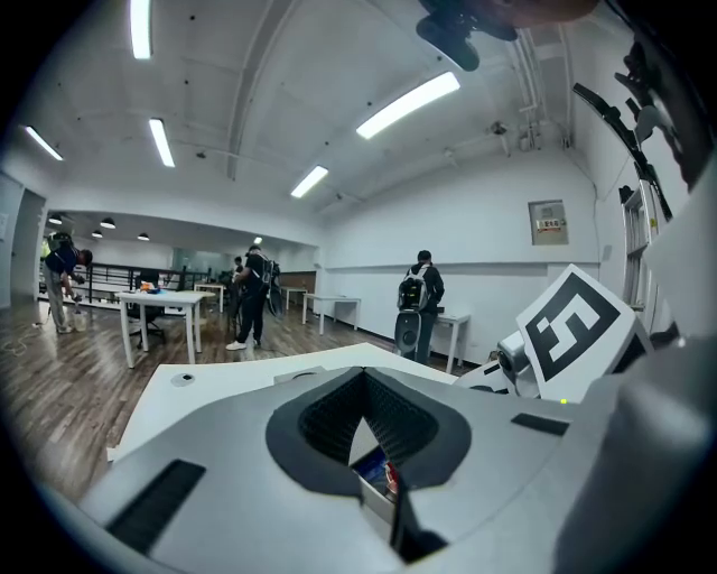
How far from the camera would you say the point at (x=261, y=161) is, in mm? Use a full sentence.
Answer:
Looking through the camera, the point at (x=261, y=161) is about 2190 mm away.
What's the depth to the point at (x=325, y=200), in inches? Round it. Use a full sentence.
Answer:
Relative to the camera, the point at (x=325, y=200) sits at a depth of 160 in.
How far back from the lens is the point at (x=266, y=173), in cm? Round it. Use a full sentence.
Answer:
Looking through the camera, the point at (x=266, y=173) is about 303 cm away.
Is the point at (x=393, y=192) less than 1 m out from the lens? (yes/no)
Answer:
no
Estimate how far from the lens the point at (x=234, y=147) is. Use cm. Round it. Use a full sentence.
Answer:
The distance between the lens and the point at (x=234, y=147) is 211 cm.
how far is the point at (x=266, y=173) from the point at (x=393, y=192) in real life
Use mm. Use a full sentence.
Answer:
As the crow flies, the point at (x=393, y=192) to the point at (x=266, y=173) is 2779 mm.
